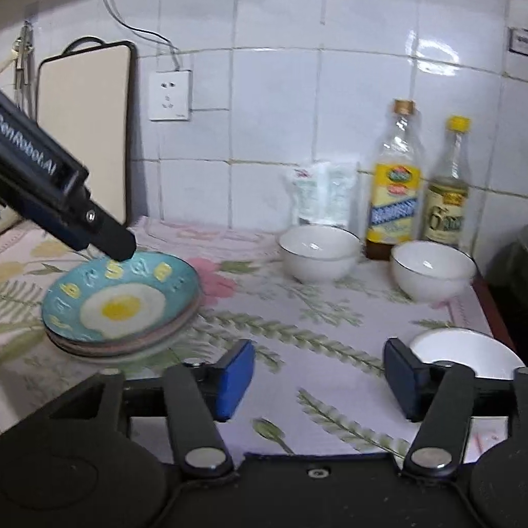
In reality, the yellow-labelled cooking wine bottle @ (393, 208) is 0.072 meters wide.
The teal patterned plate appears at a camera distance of 0.426 meters.
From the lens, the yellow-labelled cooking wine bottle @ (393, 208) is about 0.592 meters away.
